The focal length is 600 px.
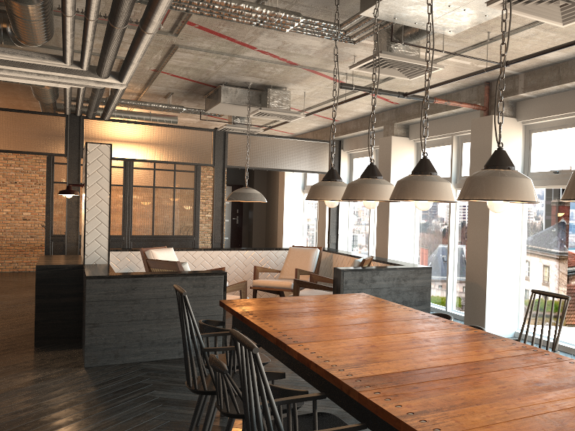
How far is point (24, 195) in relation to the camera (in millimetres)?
14553

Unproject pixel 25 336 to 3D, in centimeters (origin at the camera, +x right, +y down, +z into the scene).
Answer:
(-268, 133, 773)

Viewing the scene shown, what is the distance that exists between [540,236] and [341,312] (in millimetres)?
3504

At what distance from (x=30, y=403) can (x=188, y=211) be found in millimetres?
6662

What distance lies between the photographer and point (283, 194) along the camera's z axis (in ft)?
48.7

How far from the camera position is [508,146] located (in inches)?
268

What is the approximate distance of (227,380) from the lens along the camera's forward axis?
10.4ft

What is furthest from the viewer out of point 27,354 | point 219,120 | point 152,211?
point 219,120

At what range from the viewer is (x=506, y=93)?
6.64m

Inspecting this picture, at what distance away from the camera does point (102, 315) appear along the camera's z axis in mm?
6244

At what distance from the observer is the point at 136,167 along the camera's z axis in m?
11.4

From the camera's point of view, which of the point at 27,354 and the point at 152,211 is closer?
the point at 27,354

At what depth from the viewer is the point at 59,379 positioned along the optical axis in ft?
19.2

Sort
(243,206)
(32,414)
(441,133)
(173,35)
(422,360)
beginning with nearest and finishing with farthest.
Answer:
(422,360) → (32,414) → (173,35) → (441,133) → (243,206)

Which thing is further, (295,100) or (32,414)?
(295,100)

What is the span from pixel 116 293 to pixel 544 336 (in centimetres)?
442

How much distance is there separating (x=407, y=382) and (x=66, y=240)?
8449mm

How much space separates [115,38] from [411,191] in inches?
119

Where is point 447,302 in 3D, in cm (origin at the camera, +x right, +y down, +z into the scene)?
(222, 126, 842)

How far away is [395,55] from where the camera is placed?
16.0 feet

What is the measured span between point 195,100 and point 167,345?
194 inches

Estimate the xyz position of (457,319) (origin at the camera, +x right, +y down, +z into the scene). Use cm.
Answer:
(229, 146, 812)

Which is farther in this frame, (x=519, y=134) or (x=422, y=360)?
(x=519, y=134)
